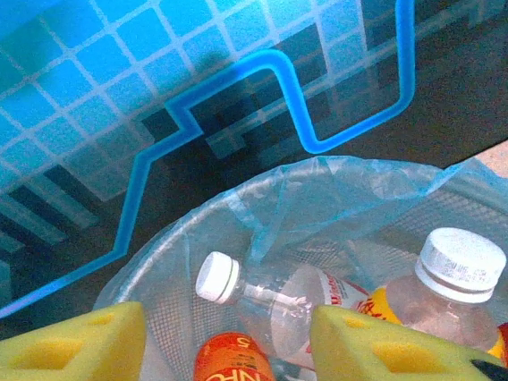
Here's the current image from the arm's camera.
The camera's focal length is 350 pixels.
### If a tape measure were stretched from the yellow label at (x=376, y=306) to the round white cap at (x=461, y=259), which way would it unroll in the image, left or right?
right

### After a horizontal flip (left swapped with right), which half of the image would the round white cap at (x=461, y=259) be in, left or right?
left

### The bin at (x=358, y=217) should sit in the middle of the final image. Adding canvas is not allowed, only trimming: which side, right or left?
left

